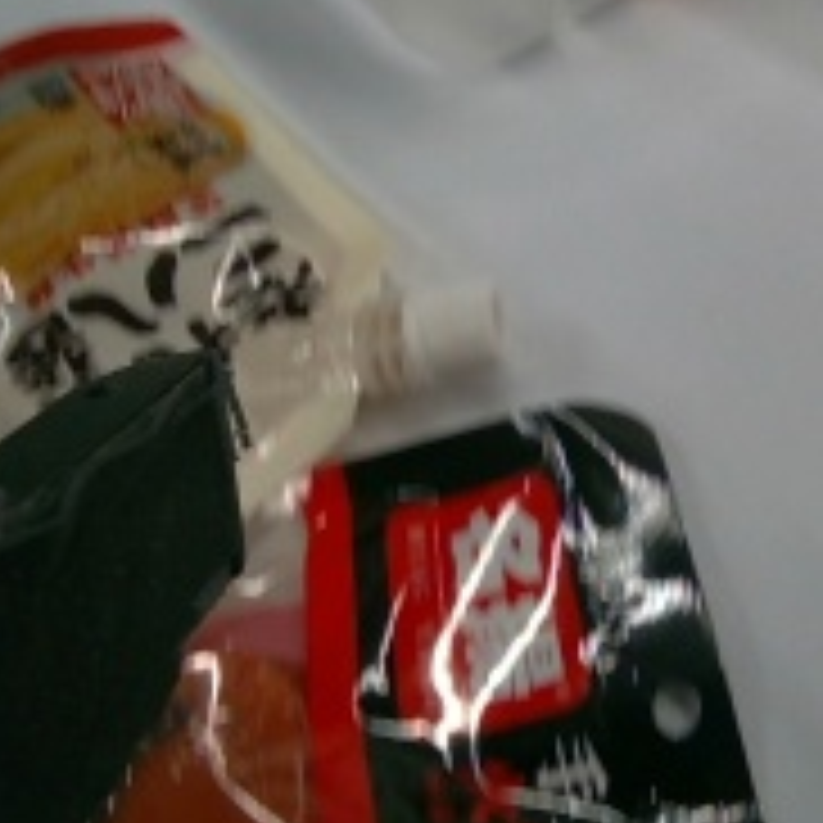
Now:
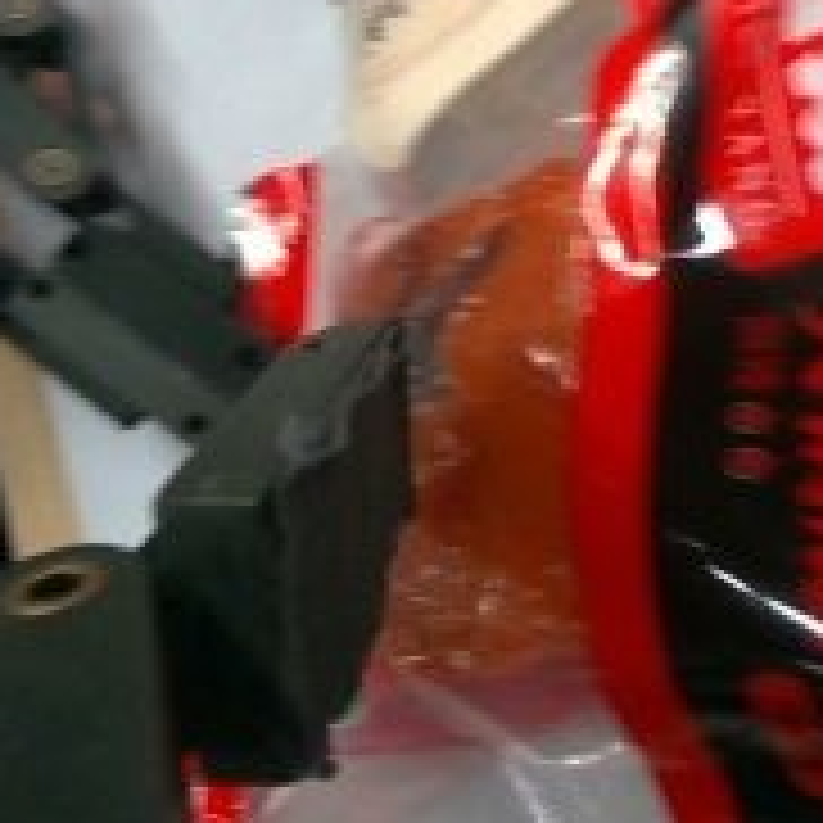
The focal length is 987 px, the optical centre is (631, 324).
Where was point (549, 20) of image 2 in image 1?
hidden
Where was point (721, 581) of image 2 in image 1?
out of view
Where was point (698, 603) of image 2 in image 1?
out of view
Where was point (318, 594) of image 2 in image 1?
on the gripper
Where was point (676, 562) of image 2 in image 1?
out of view
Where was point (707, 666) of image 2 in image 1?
out of view
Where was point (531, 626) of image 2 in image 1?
out of view
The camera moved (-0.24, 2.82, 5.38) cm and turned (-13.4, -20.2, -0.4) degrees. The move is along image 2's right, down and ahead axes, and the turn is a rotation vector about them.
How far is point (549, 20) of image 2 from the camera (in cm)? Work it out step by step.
Match in image 1: hidden, so can't triangulate
Estimated depth ~ 10.8 cm
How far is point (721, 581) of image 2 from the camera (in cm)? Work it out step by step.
Match in image 1: out of view, so can't triangulate
Estimated depth ~ 8.2 cm
